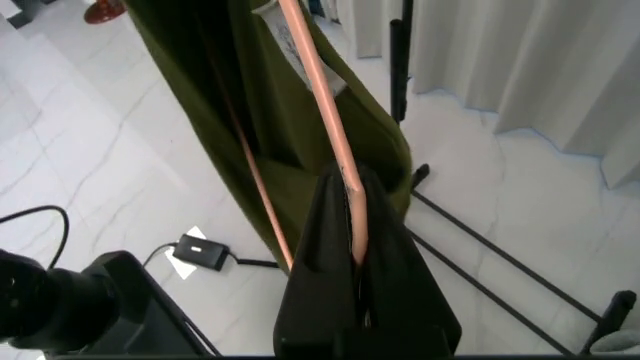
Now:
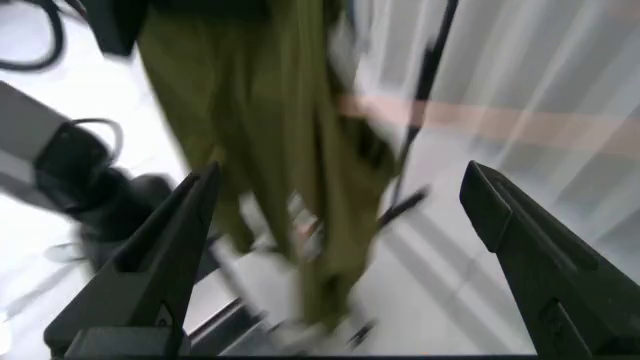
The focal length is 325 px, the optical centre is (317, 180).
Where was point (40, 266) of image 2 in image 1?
hidden
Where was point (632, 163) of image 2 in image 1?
[638, 103]
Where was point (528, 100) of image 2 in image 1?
[514, 54]
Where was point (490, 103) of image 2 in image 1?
[474, 65]
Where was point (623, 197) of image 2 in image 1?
[633, 140]
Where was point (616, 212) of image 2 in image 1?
[628, 157]
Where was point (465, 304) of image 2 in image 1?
[484, 284]
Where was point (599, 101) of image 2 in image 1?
[592, 43]
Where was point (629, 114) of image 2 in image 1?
[627, 52]
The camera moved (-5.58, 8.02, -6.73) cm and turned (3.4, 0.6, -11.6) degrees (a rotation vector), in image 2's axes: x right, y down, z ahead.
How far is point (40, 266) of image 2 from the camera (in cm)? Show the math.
Same point in image 1: hidden, so can't triangulate
Depth ≈ 122.1 cm
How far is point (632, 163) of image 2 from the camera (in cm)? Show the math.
Same point in image 1: (638, 103)
Lens distortion: too large to triangulate
Depth ≈ 105.3 cm
